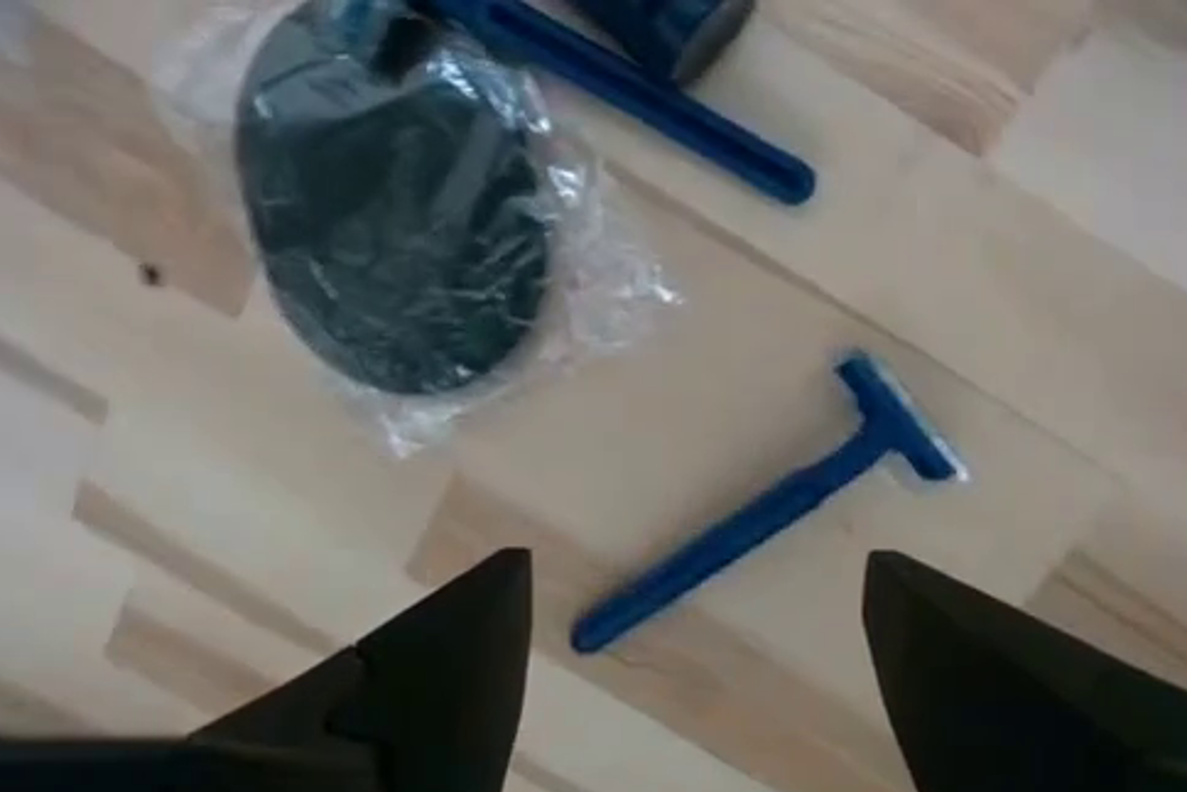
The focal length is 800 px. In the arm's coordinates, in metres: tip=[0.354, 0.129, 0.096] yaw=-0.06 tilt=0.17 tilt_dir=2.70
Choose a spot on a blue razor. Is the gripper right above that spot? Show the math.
Blue razor: pixel (759, 513)
Where the gripper would land: (730, 396)
Gap right in the picture ≈ 0.009 m
Gap up in the picture ≈ -0.031 m
Picture right, in the arm's axes = (cos(yaw), sin(yaw)) = (cos(-0.06), sin(-0.06)) = (0.998, -0.060)
Picture up, in the arm's axes = (-sin(yaw), cos(yaw)) = (0.060, 0.998)
Move = gap right * picture right + gap up * picture up = 0.009 * (0.998, -0.060) + (-0.031) * (0.060, 0.998) = (0.007, -0.031) m
Goal = tip + move = (0.354, 0.129) + (0.007, -0.031) = (0.361, 0.098) m
Distance to move = sqrt(0.007^2 + (-0.031)^2) = 0.032 m
Lined up (within 0.02 m)? 0.032 >= 0.02, so no
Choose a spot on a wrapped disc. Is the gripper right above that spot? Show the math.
Wrapped disc: pixel (400, 221)
Where the gripper would land: (730, 396)
Gap right in the picture ≈ -0.084 m
Gap up in the picture ≈ 0.044 m
Picture right, in the arm's axes = (cos(yaw), sin(yaw)) = (cos(-0.06), sin(-0.06)) = (0.998, -0.060)
Picture up, in the arm's axes = (-sin(yaw), cos(yaw)) = (0.060, 0.998)
Move = gap right * picture right + gap up * picture up = -0.084 * (0.998, -0.060) + 0.044 * (0.060, 0.998) = (-0.081, 0.049) m
Goal = tip + move = (0.354, 0.129) + (-0.081, 0.049) = (0.273, 0.178) m
Distance to move = sqrt((-0.081)^2 + 0.049^2) = 0.095 m
Lined up (within 0.02 m)? 0.095 >= 0.02, so no
